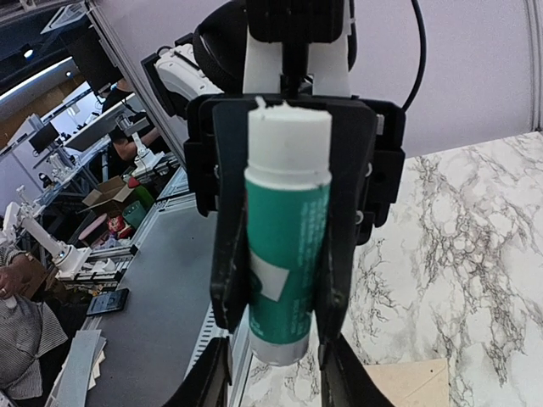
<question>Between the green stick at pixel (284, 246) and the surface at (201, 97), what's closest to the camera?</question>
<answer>the green stick at pixel (284, 246)</answer>
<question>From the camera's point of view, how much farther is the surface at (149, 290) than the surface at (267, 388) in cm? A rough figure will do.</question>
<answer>31cm</answer>
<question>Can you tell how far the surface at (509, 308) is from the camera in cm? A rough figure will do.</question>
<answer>31cm</answer>
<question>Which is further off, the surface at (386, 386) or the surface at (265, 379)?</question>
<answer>the surface at (265, 379)</answer>
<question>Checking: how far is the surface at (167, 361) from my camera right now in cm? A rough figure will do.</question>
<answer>50cm</answer>
